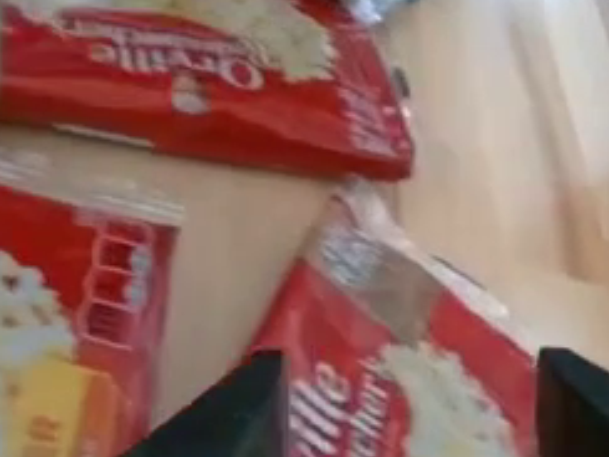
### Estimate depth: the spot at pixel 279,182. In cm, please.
That's 25.6 cm.

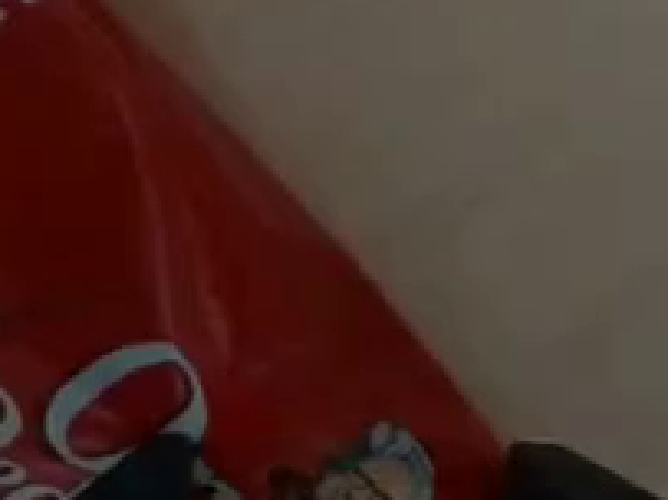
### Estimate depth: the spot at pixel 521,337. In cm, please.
That's 9.9 cm.

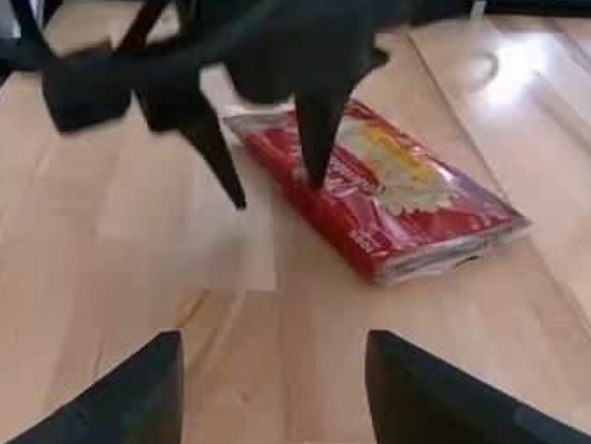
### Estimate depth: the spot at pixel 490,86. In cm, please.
That's 47.3 cm.

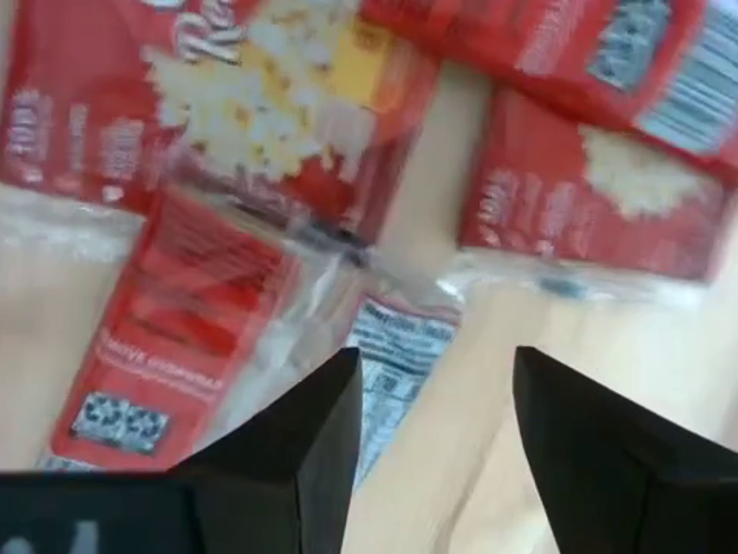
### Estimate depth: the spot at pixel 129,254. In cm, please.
That's 14.2 cm.

